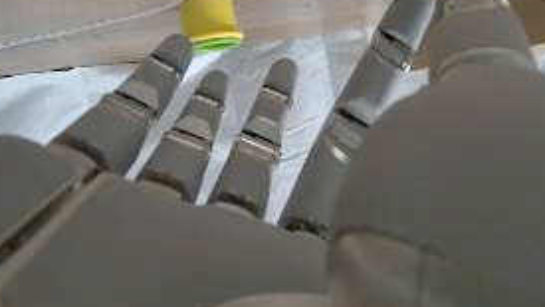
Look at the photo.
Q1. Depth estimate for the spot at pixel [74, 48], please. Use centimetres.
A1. 49.9 centimetres

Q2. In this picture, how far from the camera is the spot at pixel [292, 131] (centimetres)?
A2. 73.3 centimetres

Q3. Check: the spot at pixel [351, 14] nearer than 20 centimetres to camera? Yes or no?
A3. No

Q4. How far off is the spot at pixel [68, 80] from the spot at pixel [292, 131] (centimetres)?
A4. 34.8 centimetres

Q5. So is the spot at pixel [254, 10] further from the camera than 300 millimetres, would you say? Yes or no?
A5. Yes

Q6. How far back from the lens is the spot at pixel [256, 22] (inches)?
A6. 20.3 inches

